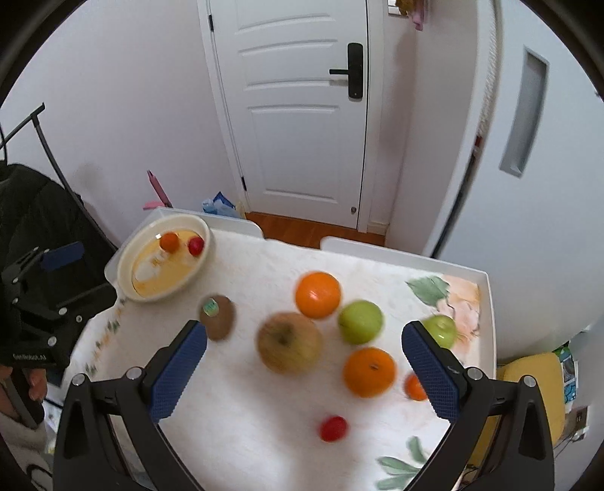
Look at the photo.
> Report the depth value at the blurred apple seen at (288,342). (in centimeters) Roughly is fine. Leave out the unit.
22
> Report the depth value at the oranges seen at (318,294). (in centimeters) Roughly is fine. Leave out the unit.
27
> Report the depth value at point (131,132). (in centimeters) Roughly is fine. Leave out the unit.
61
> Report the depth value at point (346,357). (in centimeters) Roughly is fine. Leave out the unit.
25
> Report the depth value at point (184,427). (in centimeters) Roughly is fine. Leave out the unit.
20
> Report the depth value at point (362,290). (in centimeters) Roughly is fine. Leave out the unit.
31
